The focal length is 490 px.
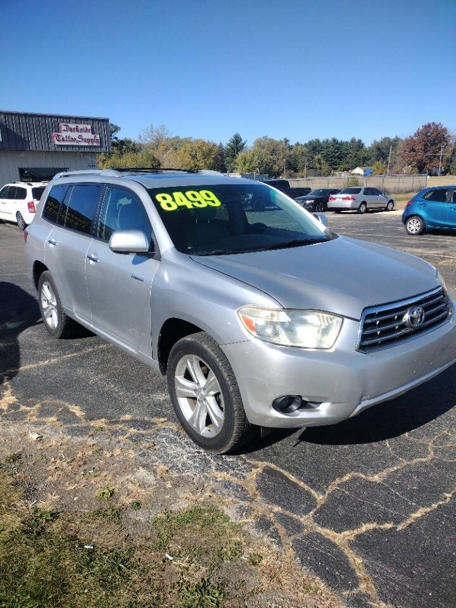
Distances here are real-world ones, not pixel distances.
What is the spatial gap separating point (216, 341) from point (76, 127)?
95.3 ft

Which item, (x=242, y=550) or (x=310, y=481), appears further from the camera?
(x=310, y=481)

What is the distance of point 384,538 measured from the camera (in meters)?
2.51

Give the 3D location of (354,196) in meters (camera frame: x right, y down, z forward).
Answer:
(7.30, -6.21, 27.94)

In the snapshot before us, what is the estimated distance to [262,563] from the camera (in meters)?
2.34

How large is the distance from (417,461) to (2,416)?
3071mm

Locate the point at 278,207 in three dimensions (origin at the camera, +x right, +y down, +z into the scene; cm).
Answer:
(46, -89, 448)

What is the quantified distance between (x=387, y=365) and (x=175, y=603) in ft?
5.33

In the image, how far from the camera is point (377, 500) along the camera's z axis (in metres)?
2.81

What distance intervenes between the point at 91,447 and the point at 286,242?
6.84 feet

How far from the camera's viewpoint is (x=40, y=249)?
17.5 feet

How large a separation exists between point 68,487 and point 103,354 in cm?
228

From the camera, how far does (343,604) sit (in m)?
2.12

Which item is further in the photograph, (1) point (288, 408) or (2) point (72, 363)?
(2) point (72, 363)

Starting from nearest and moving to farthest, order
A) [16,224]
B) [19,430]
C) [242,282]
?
[242,282] → [19,430] → [16,224]

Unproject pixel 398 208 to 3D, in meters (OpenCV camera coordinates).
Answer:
(11.14, -6.29, 31.83)

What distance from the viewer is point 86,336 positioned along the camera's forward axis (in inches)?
223

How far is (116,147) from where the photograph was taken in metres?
71.2

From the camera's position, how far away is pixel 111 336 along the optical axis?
4.18 m

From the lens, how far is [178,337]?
3.51 metres

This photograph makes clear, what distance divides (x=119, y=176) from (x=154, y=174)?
32 cm

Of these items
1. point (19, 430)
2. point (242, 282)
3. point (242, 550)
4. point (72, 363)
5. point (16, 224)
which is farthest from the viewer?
point (16, 224)

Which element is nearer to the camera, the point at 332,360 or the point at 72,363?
the point at 332,360
